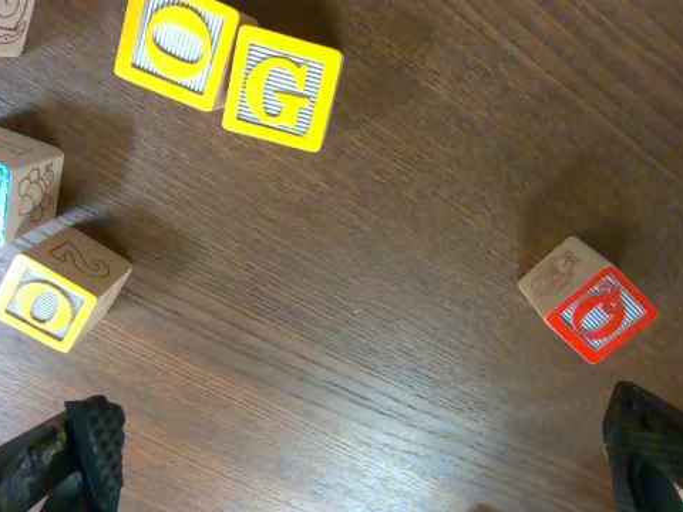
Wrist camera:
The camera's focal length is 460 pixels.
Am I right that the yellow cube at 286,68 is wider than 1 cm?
Yes
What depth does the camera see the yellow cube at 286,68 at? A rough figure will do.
Around 0.14 m
